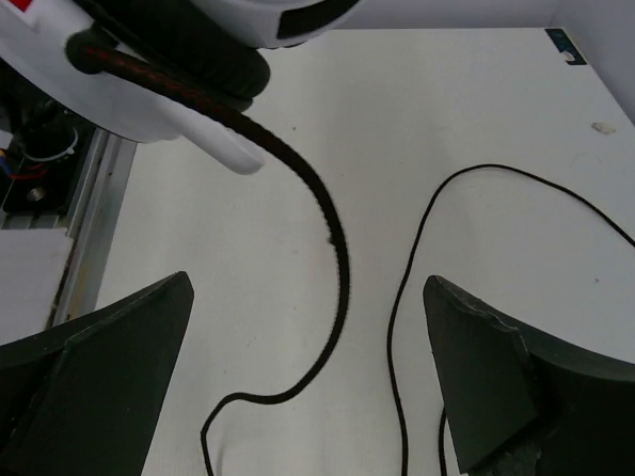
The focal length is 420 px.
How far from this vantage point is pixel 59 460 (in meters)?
0.077

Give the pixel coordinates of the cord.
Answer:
(340, 254)

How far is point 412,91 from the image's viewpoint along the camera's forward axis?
0.622 meters

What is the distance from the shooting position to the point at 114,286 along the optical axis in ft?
1.426

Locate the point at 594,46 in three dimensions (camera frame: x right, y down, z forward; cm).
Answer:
(44.8, -30.9, 66.0)

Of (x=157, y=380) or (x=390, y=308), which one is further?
(x=390, y=308)

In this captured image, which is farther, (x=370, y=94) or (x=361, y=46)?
(x=361, y=46)

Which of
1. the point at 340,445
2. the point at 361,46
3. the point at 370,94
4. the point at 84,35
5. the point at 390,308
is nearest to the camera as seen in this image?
the point at 84,35

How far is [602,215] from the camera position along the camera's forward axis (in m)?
0.488

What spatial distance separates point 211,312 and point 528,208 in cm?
38.3

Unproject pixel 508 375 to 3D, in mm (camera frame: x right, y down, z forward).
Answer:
(40, 29, 86)

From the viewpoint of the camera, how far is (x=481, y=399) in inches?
3.89

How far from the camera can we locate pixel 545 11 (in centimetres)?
73.7

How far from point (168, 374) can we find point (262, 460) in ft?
0.839

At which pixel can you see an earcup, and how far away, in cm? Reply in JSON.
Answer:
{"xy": [195, 18], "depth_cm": 11.2}

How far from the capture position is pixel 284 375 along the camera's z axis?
0.384 meters

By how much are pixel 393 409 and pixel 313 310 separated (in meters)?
0.120

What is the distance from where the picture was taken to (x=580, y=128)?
57.8 cm

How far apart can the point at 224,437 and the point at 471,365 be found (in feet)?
1.008
